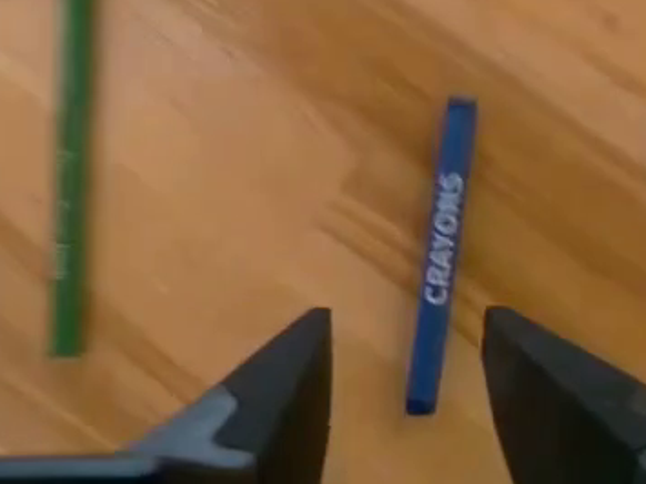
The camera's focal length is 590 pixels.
Is the green pencil further back in the scene than the surface at (262, 377)? Write absent for anything that's not in the picture.

Yes.

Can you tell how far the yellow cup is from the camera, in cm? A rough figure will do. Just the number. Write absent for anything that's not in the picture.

absent

How far does the surface at (242, 439) lie from the point of view of this shot, in cm? A rough figure will do. Just the number.

6

Determine the distance from the surface at (375, 293) to the surface at (4, 113). Use cm. A rough figure will do. Just the number.

12

Give a pixel on a blue crayon, and its distance along the optical axis in cm. Write absent for anything that's not in the picture.

(437, 257), 15 cm

